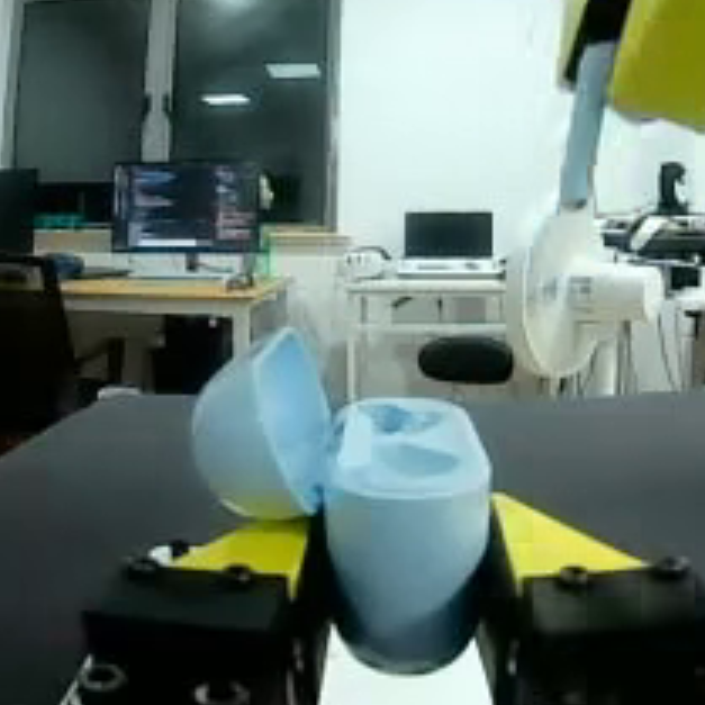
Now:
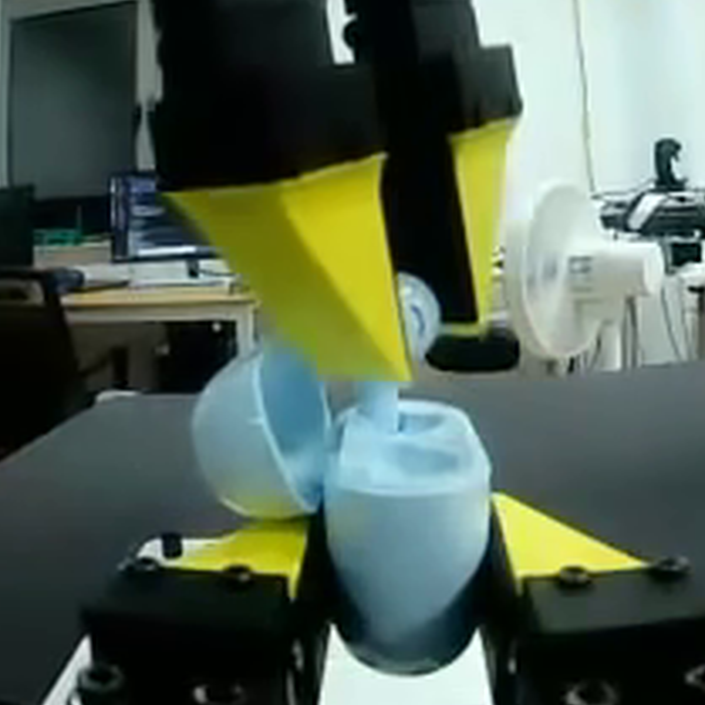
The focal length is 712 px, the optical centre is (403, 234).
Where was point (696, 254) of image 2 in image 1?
[694, 279]
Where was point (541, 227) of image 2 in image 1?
[544, 245]
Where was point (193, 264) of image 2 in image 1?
[193, 258]
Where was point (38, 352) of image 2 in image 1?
[35, 338]
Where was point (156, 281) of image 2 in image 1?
[155, 273]
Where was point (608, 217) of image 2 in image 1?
[610, 237]
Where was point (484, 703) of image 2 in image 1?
out of view
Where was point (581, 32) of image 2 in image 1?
hidden
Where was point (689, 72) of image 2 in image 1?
hidden
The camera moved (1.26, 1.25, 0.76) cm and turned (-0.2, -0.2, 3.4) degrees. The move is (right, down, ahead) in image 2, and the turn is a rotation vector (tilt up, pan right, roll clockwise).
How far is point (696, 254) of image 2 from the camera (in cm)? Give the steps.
In image 1: (694, 279)
Lens distortion: too large to triangulate
Depth ≈ 176.7 cm
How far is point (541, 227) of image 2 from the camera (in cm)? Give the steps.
In image 1: (544, 245)
Lens distortion: small
Corrected for the turn = (544, 245) rotated by (0.2, 0.2, -3.4) degrees = (547, 234)
Disparity in y = 234 - 227 = 7 px, too small to triangulate
Depth ≈ 126.0 cm
